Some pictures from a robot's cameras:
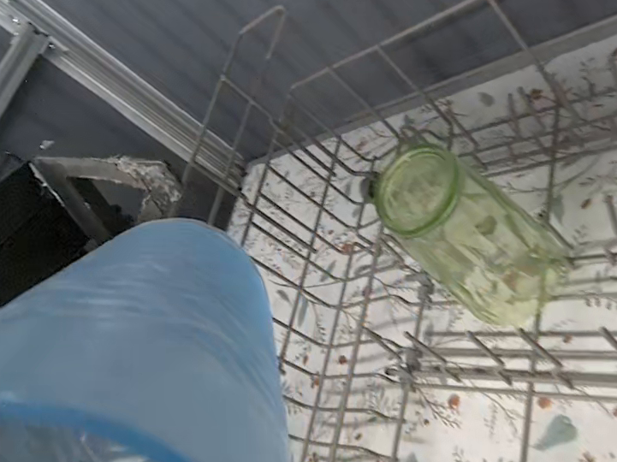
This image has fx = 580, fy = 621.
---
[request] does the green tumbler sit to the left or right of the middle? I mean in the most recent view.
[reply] right
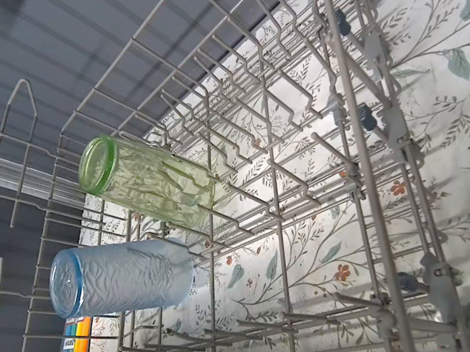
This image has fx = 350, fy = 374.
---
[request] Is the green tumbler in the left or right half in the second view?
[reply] left
